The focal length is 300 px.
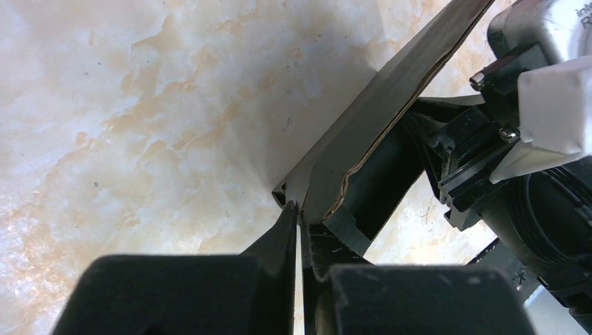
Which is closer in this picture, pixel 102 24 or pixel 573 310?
pixel 573 310

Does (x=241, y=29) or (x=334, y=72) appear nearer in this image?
(x=241, y=29)

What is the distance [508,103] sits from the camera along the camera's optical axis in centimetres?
9.2

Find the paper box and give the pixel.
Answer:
(364,133)

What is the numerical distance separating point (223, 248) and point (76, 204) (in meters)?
0.088

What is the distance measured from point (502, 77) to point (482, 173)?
0.180ft

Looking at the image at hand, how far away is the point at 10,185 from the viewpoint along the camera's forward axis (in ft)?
0.488

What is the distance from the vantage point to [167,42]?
0.170m

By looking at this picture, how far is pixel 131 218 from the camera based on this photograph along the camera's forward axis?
17.6 cm

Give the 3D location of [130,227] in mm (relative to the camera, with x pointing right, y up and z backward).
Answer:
(-100, -36, -176)

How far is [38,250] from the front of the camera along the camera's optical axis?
0.158 m

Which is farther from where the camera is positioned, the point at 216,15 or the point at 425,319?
the point at 216,15

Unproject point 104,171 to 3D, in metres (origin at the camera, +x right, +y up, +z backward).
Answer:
(-0.109, -0.002, -0.166)

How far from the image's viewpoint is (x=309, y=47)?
211 millimetres

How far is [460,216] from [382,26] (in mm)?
155

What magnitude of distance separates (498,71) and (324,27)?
15.0cm

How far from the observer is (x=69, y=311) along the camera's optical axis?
0.100 ft

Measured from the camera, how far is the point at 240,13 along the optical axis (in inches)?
7.32
